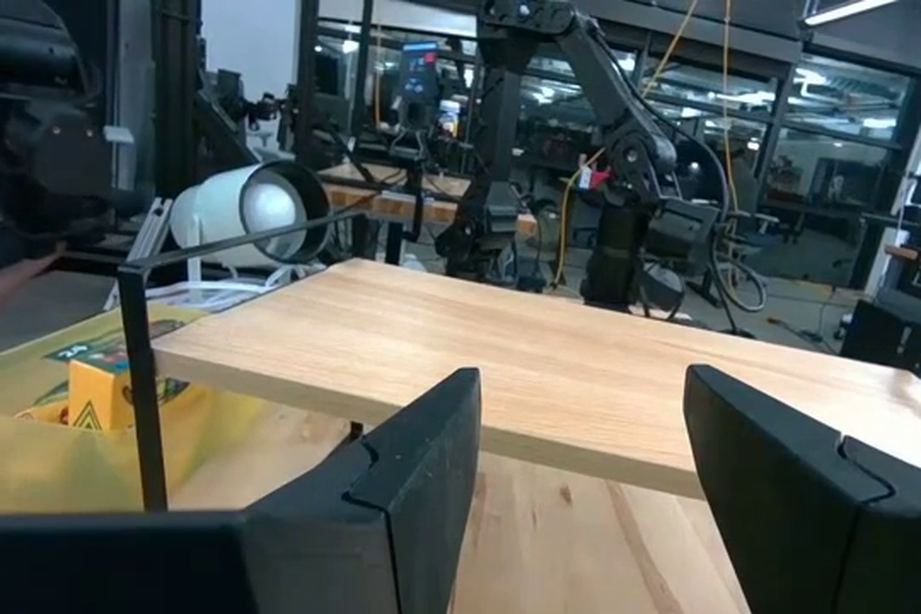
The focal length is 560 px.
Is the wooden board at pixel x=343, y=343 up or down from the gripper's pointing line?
Down.

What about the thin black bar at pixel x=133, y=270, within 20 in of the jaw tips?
Yes.

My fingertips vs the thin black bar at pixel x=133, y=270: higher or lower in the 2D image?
Lower.

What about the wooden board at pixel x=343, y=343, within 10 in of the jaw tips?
Yes.

